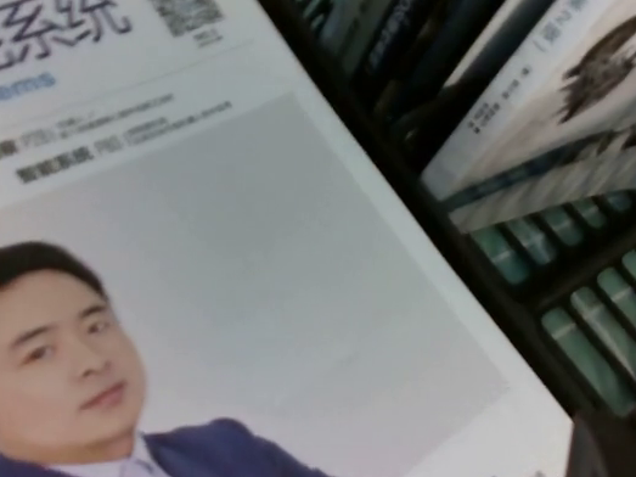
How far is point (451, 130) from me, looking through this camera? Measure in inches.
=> About 11 inches from the camera.
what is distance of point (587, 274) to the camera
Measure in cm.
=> 35 centimeters from the camera.
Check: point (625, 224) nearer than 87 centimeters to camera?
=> yes
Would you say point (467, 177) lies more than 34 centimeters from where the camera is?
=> no
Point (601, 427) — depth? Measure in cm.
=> 10 centimeters from the camera.
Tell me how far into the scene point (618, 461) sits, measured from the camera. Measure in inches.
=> Approximately 4 inches.
